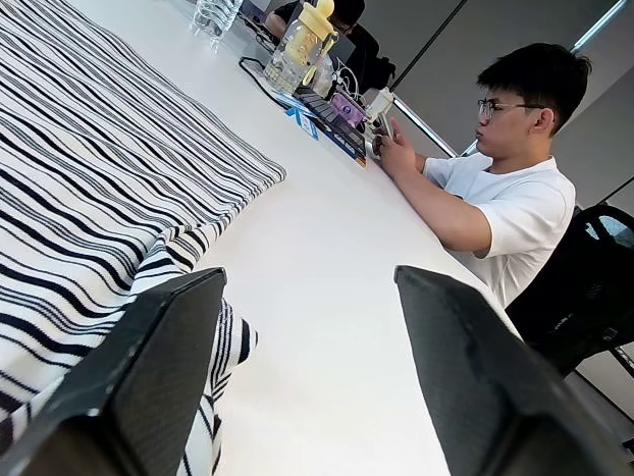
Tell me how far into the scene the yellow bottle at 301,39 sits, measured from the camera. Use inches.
approximately 26.1 inches
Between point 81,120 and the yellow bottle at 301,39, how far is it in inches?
approximately 22.9 inches
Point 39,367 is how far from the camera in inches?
approximately 3.7 inches
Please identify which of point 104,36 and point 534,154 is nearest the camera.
point 104,36
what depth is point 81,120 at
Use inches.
approximately 7.9 inches
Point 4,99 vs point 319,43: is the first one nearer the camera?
yes
